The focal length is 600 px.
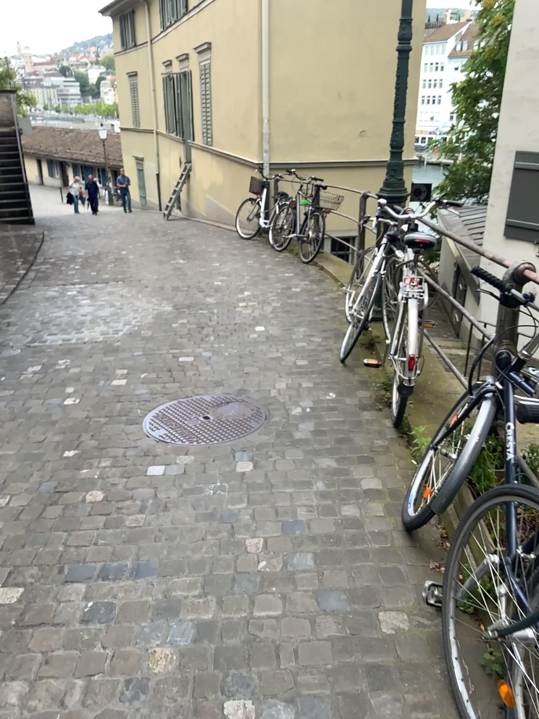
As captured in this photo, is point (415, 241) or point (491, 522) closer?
point (491, 522)

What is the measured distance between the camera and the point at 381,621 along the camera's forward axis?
6.21 ft

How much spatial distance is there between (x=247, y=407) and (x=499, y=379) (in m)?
1.74

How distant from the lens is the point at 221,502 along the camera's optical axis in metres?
2.56

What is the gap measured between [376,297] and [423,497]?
206 cm

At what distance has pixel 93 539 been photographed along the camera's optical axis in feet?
7.68

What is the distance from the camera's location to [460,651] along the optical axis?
5.74ft

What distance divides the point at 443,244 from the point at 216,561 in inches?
74.2

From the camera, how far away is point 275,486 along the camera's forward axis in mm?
2684

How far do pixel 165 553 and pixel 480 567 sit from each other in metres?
1.11

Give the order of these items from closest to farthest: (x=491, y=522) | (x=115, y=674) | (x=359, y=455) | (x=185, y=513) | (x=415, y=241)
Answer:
(x=115, y=674)
(x=491, y=522)
(x=185, y=513)
(x=359, y=455)
(x=415, y=241)

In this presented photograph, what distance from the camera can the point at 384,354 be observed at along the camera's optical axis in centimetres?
419

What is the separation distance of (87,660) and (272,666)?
0.55m

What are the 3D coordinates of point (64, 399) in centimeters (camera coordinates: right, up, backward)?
(-127, -29, -375)

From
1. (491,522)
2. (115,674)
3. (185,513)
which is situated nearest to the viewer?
(115,674)

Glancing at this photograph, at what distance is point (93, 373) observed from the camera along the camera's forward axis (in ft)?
13.6

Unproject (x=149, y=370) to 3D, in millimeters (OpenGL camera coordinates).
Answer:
(-831, -133, -4176)

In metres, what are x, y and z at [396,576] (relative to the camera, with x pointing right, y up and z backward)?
(0.44, -0.78, -2.09)

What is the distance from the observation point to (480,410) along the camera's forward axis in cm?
212

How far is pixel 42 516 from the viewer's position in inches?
98.5

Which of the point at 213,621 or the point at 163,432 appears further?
the point at 163,432

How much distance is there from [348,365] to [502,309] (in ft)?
6.85

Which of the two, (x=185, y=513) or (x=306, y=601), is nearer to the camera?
(x=306, y=601)
